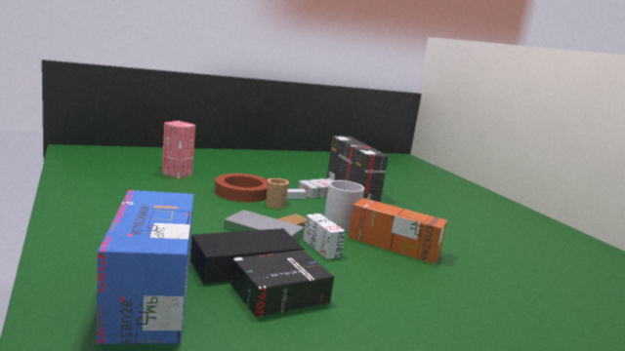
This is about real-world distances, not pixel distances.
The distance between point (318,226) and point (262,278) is 0.20 meters.
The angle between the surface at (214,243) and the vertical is 90 degrees.
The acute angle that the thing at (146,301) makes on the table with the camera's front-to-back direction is 13 degrees.
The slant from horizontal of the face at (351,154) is 90 degrees.
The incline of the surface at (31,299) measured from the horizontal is 0 degrees.
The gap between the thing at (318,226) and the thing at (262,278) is 0.07 meters.
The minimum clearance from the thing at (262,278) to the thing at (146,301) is 0.05 meters.
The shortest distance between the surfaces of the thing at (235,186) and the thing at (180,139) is 0.09 meters.
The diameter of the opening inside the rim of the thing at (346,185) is 0.06 meters.
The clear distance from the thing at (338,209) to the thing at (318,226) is 0.06 meters.
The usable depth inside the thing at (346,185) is 0.07 meters.
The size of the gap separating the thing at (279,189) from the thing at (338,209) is 0.08 meters.
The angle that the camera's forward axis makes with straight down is 75 degrees.
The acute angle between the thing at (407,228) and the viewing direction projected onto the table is 66 degrees.
